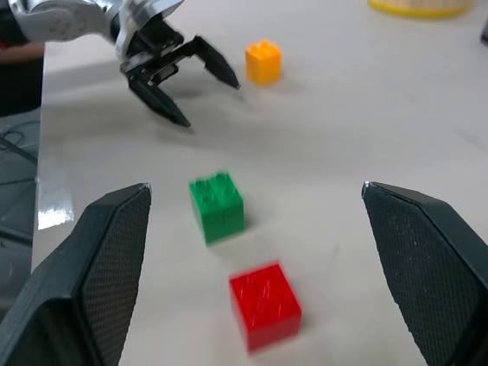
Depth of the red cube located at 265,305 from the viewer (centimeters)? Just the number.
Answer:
17.9
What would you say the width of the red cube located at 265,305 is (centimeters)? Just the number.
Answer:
3.1
